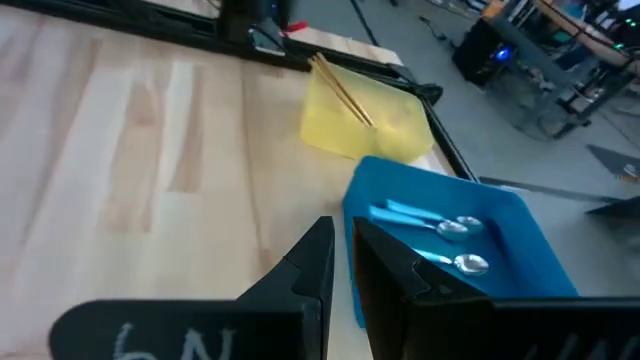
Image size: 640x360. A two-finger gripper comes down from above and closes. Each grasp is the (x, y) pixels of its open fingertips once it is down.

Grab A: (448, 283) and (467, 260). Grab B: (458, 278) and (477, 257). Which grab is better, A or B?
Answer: B

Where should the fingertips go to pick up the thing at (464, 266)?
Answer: [[463, 250], [474, 283]]

